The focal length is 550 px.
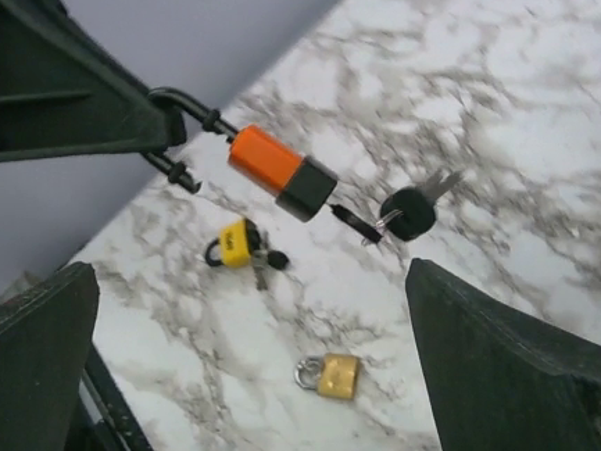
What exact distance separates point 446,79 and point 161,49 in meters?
0.364

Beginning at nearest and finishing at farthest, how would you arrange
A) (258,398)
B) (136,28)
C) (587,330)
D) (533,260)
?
1. (587,330)
2. (533,260)
3. (258,398)
4. (136,28)

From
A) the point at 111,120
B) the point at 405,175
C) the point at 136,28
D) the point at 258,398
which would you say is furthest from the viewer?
the point at 136,28

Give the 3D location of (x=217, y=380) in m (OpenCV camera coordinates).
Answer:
(-0.081, 0.150, 0.531)

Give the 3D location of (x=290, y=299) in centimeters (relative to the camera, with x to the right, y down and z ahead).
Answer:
(-1.0, 7.3, 54.6)

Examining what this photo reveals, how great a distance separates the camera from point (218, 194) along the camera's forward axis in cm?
66.7

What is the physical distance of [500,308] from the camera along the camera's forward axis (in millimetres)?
109

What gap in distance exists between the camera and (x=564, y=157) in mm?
510

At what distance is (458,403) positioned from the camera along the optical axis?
0.373ft

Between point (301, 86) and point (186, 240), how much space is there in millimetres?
253

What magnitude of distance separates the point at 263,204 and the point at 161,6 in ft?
0.959

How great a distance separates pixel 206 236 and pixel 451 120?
305 mm

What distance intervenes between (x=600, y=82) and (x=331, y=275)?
32.4cm

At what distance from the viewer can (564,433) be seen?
0.075 meters

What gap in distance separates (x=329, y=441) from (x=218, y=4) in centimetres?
56.4

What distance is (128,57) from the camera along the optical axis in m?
0.677

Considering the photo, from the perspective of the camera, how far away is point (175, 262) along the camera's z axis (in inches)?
25.05

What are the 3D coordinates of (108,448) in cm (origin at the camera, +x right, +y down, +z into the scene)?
(-18.7, 21.8, 53.0)

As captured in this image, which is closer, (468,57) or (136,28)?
(468,57)

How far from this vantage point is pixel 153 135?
0.208 meters

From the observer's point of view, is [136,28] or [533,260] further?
[136,28]

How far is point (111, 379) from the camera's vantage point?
0.583m
